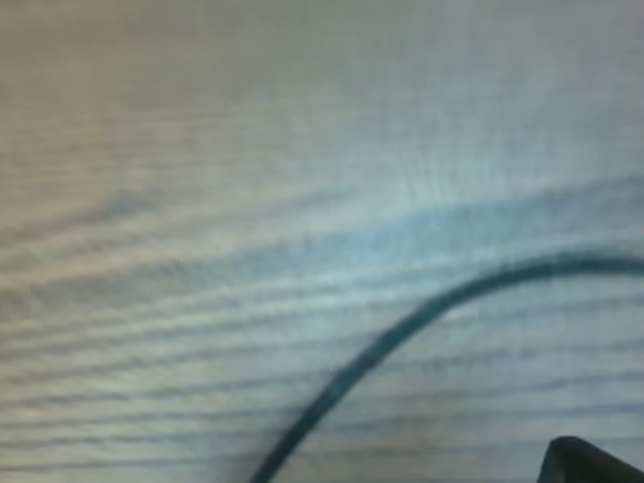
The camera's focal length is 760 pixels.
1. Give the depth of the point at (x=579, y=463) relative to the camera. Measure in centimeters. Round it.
Estimated at 10 centimeters.
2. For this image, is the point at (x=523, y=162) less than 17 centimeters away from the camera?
No
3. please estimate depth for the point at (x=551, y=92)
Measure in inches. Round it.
Roughly 10 inches.
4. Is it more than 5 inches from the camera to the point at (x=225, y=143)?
Yes
